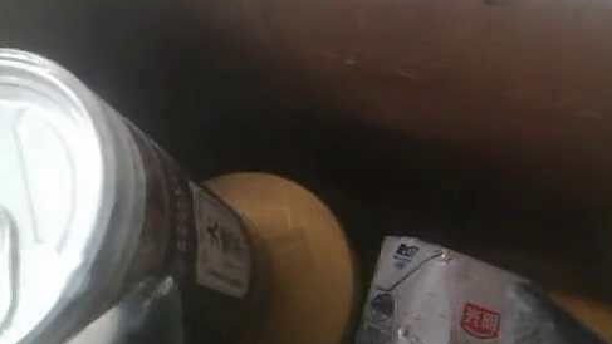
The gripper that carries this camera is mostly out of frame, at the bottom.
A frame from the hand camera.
> the move, not forward, that aims the claw at the silver pull-tab can @ (14, 215) in centimeters? Use signs: + is left and down.
+6.1, -2.1
> Along the tool's pointing axis, how far past the tip is the silver pull-tab can @ (14, 215) in centimeters?
0.7
